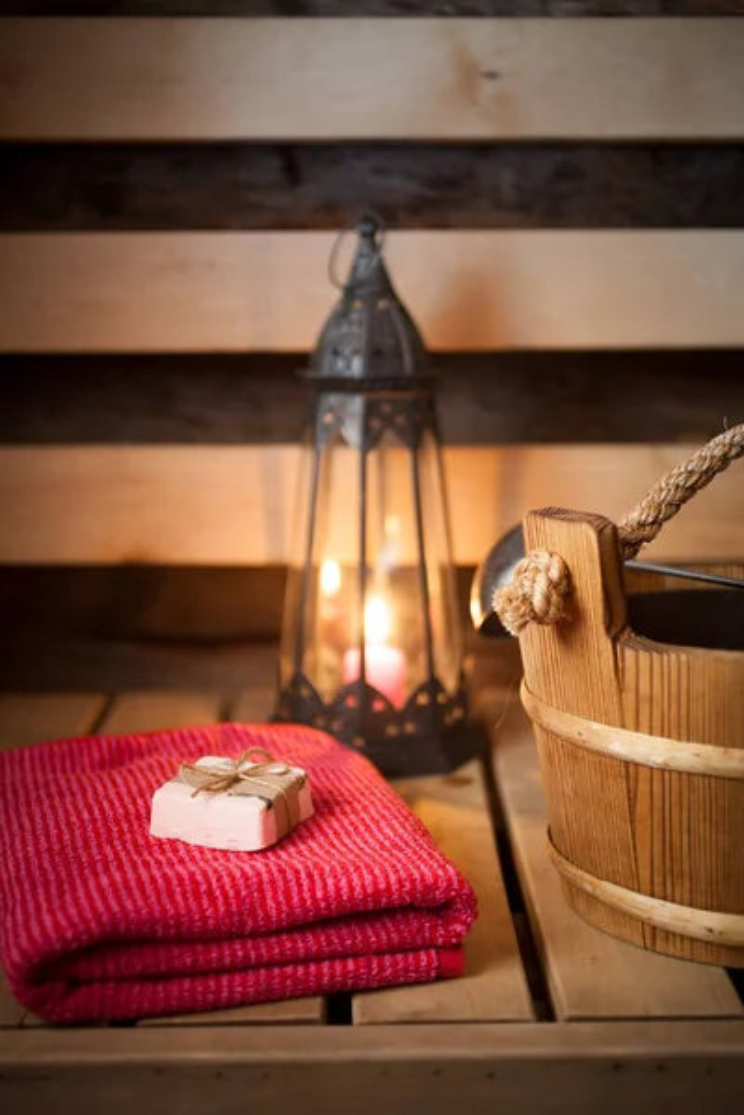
> What is the distance between the camera and the lantern hanging ring at (359, 227)?
1.250 meters
> The black metal lantern at (376, 541) is how far from the camera?
1.333 meters
> What's the biggest dimension of the lantern hanging ring at (359, 227)?
0.054 meters
> Can you estimate how long the black metal lantern at (376, 541) is?
0.377 meters
> How far does the camera sit from the twine bow on soap at (233, 773)?
1.062 meters
> Check the length of the rope knot at (534, 591).
0.047 meters
